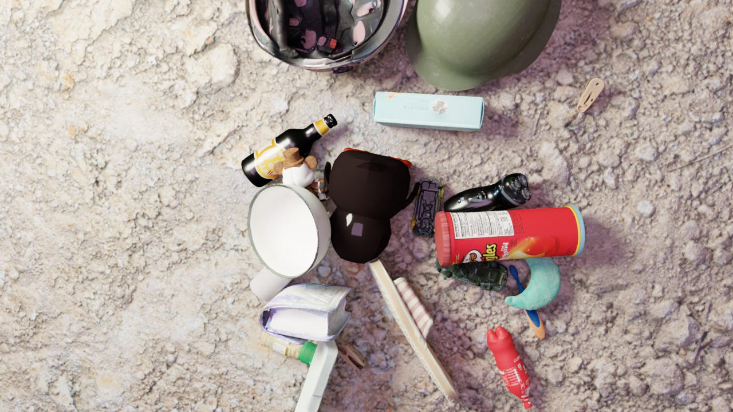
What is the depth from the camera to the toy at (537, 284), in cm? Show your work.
Opposite edges: (506, 297), (555, 297)
Real span across the view ≈ 8.1 cm
Span in pixels = 555 − 506 = 49 px
Focal length ≈ 530 px
Distance = focal length × real span / span in pixels = 530 × 8.1 / 49 = 87.6 cm
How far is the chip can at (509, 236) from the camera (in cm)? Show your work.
Opposite edges: (434, 237), (585, 231)
Real span across the view ≈ 23.7 cm
Span in pixels = √((585 − 434)² + (237 − 231)²) = 151 px
Distance = focal length × real span / span in pixels = 530 × 23.7 / 151 = 83.2 cm
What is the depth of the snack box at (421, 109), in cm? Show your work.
Opposite edges: (373, 108), (483, 114)
Real span across the view ≈ 18.0 cm
Span in pixels = √((483 − 373)² + (114 − 108)²) = 110 px
Distance = focal length × real span / span in pixels = 530 × 18.0 / 110 = 86.7 cm
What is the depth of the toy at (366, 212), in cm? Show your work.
Opposite edges: (365, 151), (365, 263)
Real span across the view ≈ 18.3 cm
Span in pixels = 263 − 151 = 112 px
Distance = focal length × real span / span in pixels = 530 × 18.3 / 112 = 86.6 cm
